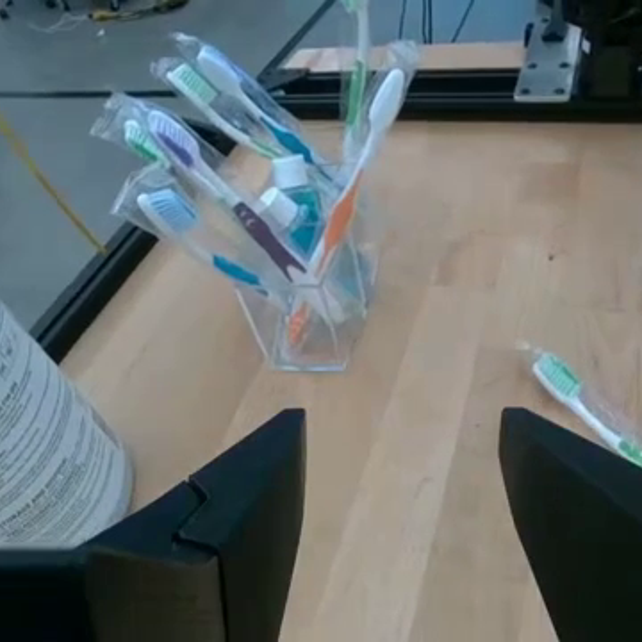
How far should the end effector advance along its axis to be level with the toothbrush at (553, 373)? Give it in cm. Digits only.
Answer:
20.8
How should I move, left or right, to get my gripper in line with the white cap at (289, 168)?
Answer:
left
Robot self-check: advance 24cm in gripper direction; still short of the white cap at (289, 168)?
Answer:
yes
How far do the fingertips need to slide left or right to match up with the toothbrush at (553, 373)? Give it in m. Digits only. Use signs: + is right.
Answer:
+0.109
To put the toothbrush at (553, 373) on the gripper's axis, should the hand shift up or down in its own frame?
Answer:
down
